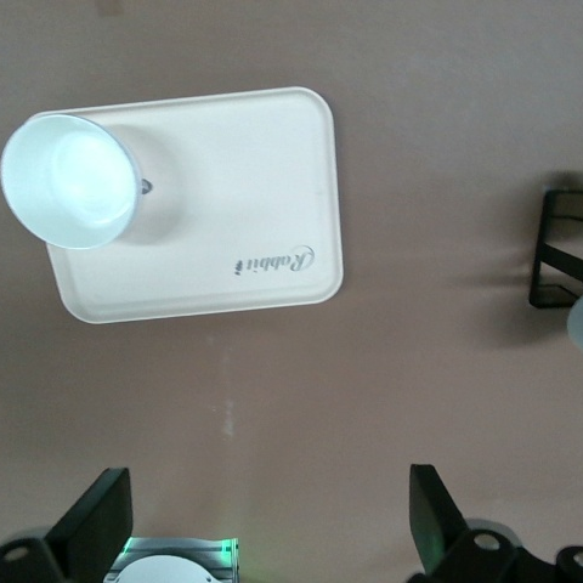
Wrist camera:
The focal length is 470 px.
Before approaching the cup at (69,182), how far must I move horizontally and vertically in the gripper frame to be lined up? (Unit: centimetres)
Move 22.1cm left and 14.9cm up.
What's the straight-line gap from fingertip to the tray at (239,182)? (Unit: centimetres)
My estimate: 37.1cm.
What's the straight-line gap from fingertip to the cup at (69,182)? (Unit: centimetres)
My estimate: 41.2cm.
